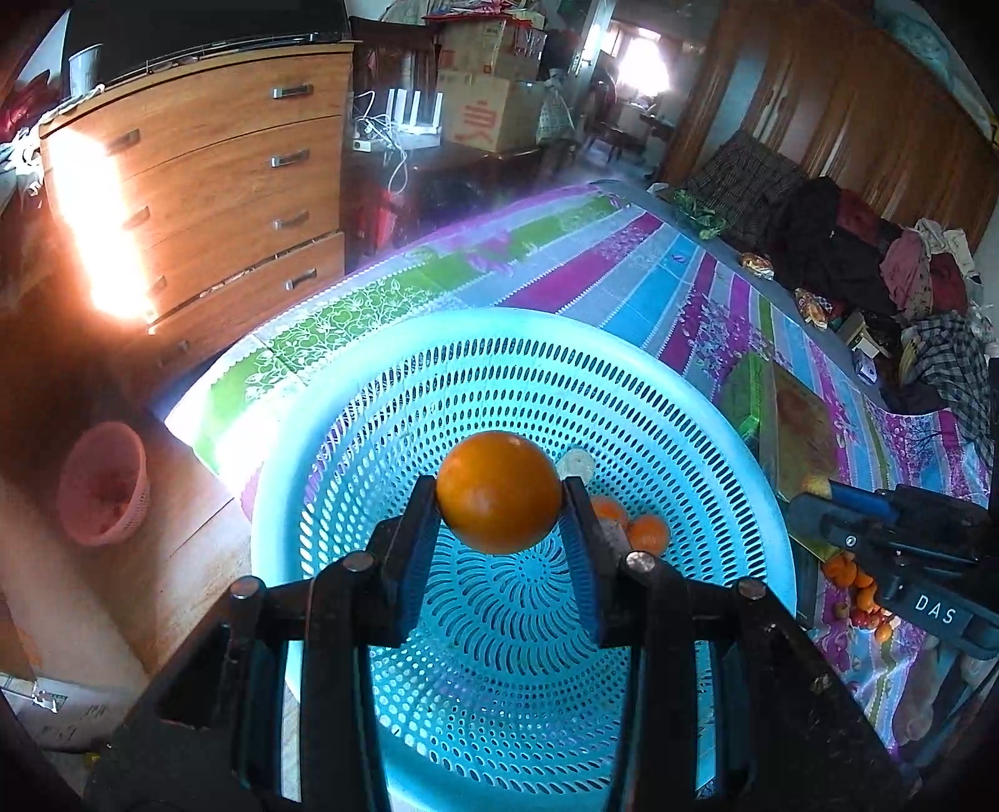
- The large orange at (497, 483) — how wide is it in reality? No need to be exact.
- 36 millimetres
- camera to the large orange at (497, 483) distance pls
No need to be exact.
- 103 millimetres
